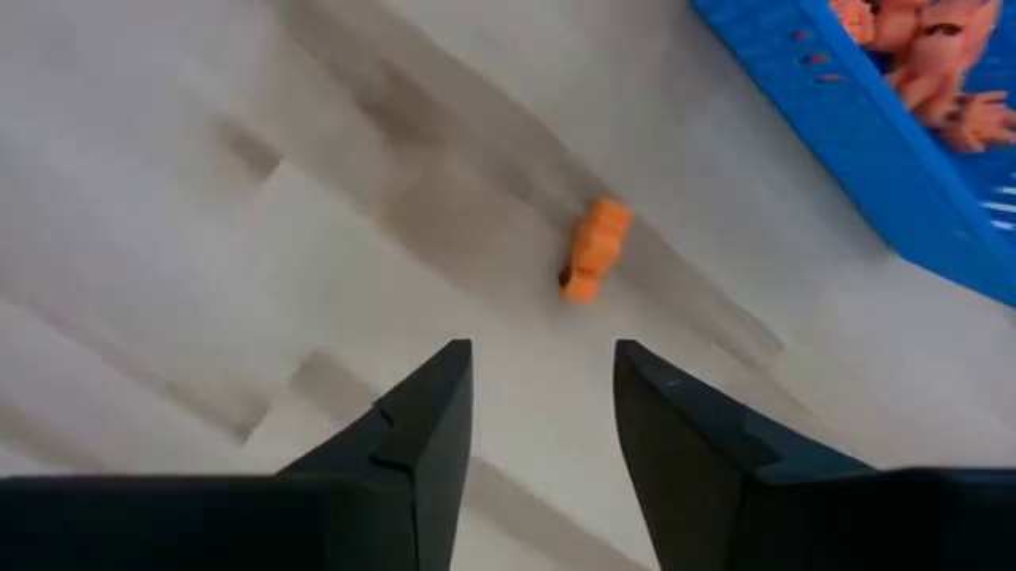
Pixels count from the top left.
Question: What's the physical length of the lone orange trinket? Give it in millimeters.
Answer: 35

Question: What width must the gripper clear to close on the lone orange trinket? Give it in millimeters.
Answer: 17

